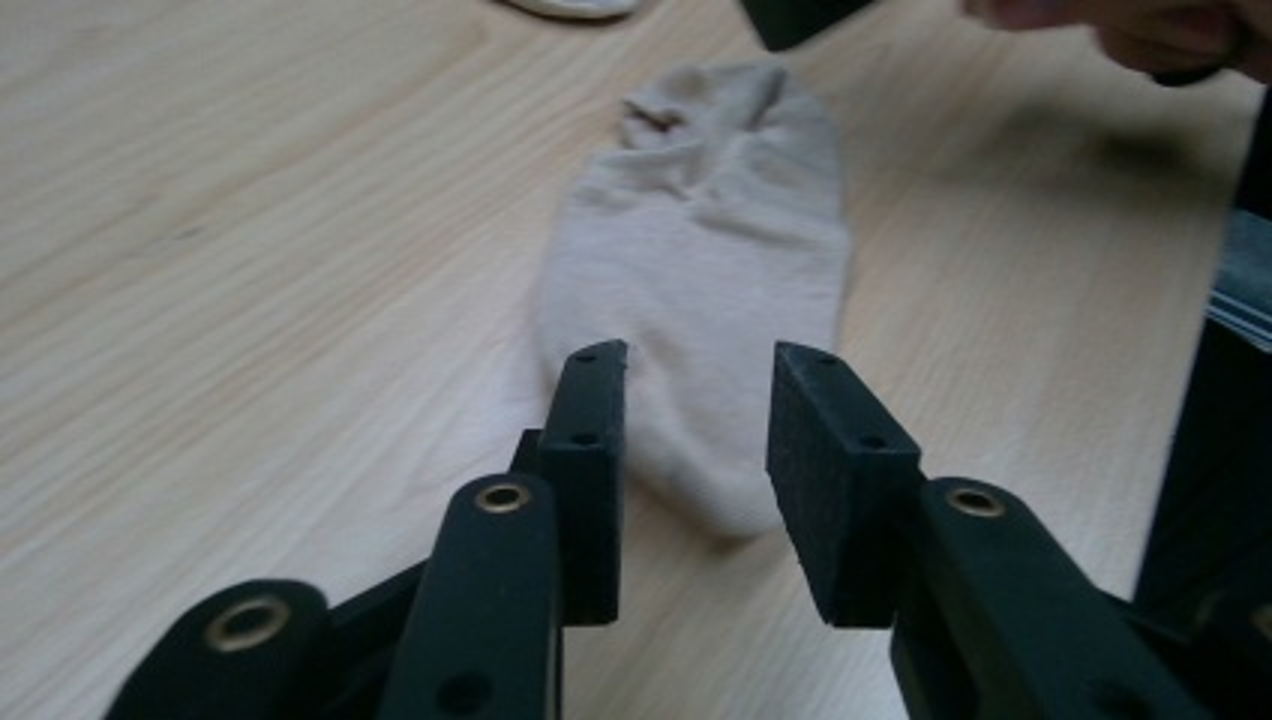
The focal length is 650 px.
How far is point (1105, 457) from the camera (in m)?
0.16
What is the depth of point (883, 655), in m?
0.13
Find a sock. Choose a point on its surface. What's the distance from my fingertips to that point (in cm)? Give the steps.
Where the fingertips would meet: pixel (694, 372), depth ≈ 11.2 cm
Sock: pixel (694, 268), depth ≈ 18.4 cm
Ahead = object depth - fingertip depth = 18.4 - 11.2 = 7.2 cm
Right of the fingertips ≈ 0.6 cm
Down from the fingertips ≈ -2.8 cm
Distance = √(ahead² + right² + down²) = √(7.2² + 0.6² + (-2.8)²) = 7.7 cm
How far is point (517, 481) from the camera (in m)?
0.07
